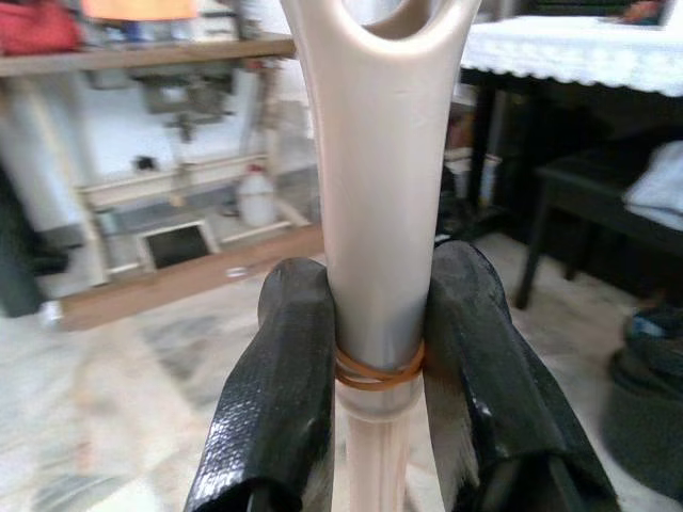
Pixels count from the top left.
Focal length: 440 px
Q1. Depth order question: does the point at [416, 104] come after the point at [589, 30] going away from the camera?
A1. nope

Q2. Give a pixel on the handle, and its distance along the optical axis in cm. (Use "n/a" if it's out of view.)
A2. [376, 213], 7cm

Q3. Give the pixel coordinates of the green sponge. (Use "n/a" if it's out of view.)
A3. n/a

